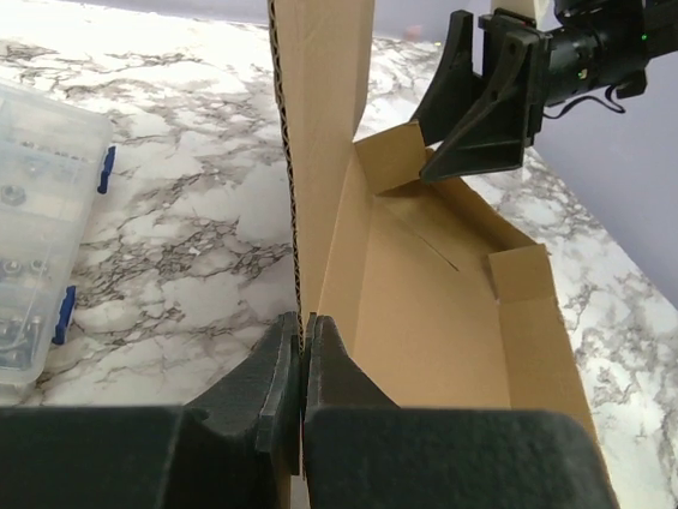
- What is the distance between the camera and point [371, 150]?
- 422 millimetres.
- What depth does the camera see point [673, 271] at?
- 717 millimetres.
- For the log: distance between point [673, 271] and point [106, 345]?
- 782 millimetres.
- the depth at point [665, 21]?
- 336 millimetres.
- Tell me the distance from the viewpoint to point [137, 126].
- 410 millimetres.
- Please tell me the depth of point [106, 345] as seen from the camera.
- 289 millimetres.
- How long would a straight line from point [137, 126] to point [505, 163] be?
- 314 millimetres.
